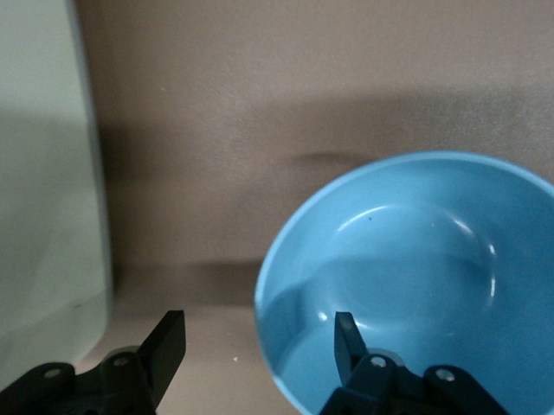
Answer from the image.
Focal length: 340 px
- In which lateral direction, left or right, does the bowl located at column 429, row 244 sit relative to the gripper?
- That's right.
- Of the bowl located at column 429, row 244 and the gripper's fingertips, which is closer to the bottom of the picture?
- The gripper's fingertips are nearer the bottom of the picture than the bowl located at column 429, row 244.
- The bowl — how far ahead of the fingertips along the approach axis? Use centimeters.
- Close to 1.0 cm.
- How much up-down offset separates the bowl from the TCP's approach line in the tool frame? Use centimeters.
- It's 4.5 cm up.
